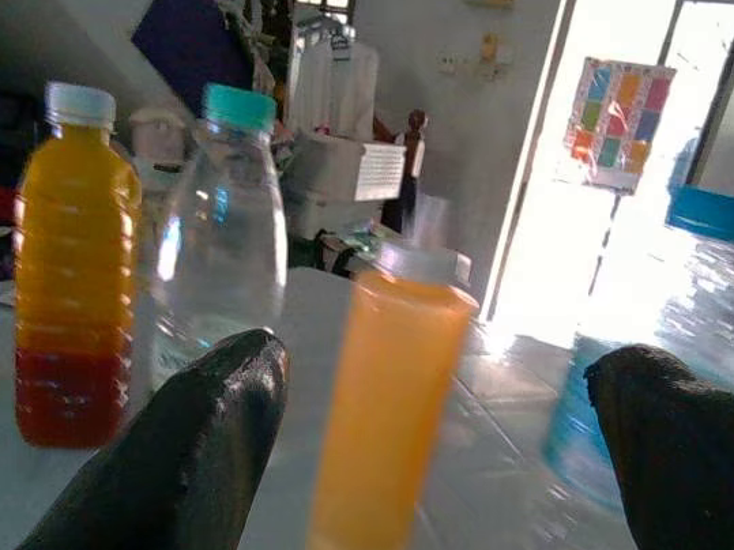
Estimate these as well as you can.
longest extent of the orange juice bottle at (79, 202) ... 19.8 cm
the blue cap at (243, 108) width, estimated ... 1.7 cm
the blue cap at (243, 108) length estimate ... 3.4 cm
